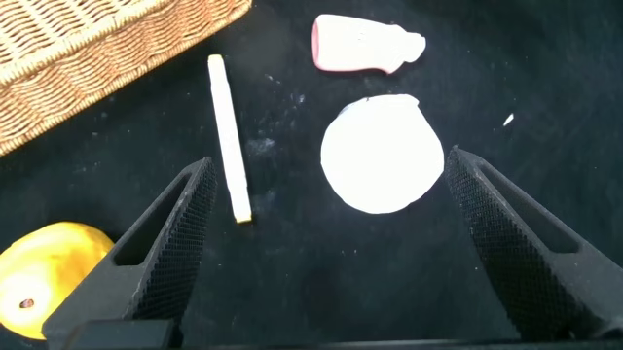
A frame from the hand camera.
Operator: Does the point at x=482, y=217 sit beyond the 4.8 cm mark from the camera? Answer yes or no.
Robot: yes
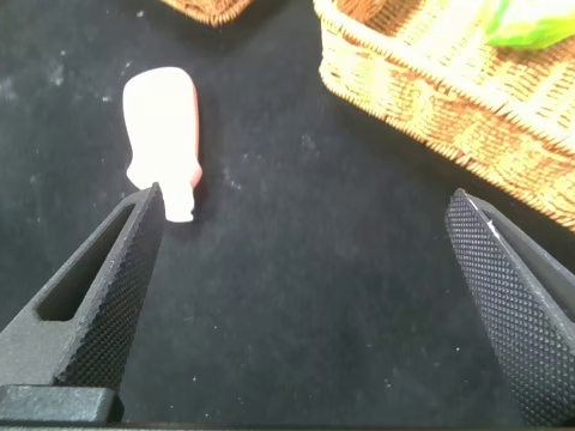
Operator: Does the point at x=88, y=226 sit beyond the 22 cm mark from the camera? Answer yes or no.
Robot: yes
